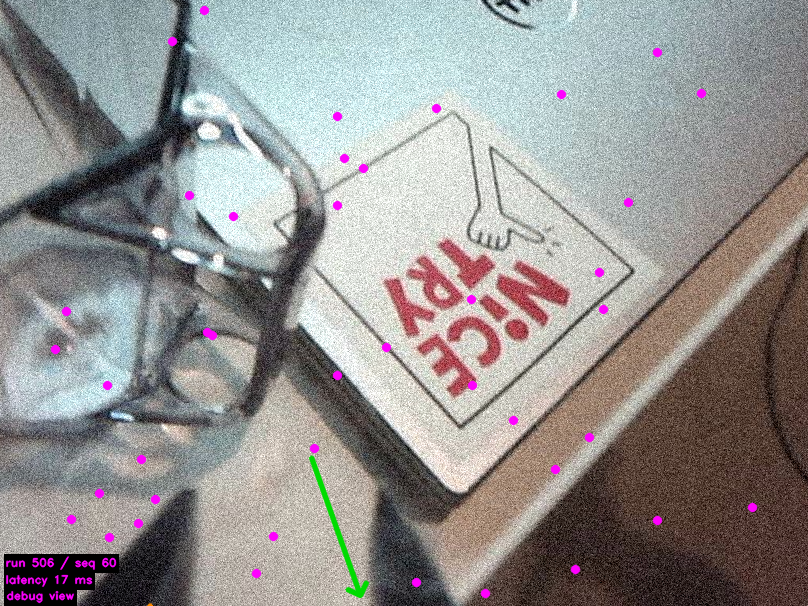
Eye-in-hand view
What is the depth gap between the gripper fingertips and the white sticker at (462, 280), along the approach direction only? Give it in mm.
108
